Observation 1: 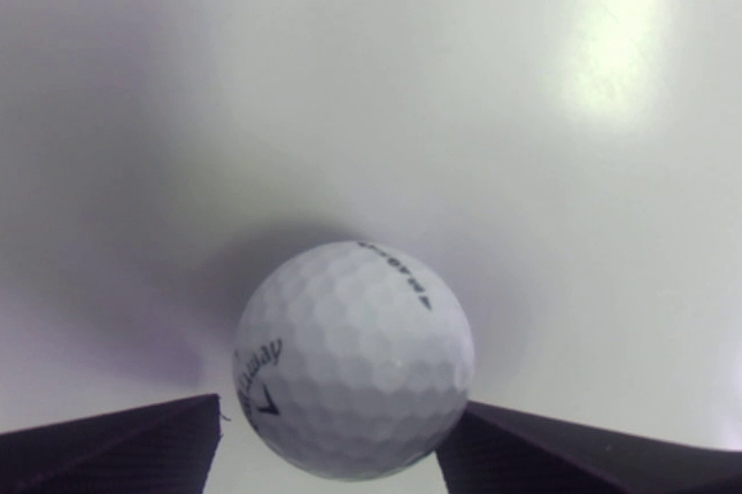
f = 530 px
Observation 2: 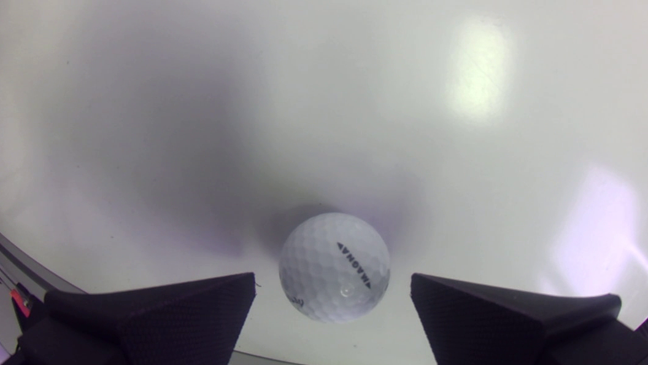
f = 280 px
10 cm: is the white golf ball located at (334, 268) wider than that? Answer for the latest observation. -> No.
